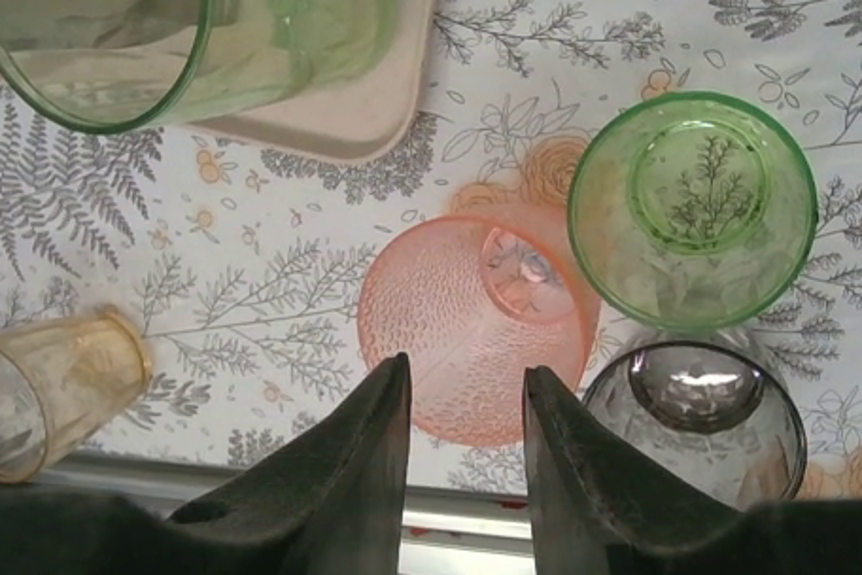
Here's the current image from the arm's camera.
The camera is separated from the tray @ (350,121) by 33.3 cm.
The axial distance from the jaws to the pink-rimmed tumbler @ (439,278) is 7.2 cm.
The lateral offset of the tray from the gripper fingertips is 5.5 cm to the left.
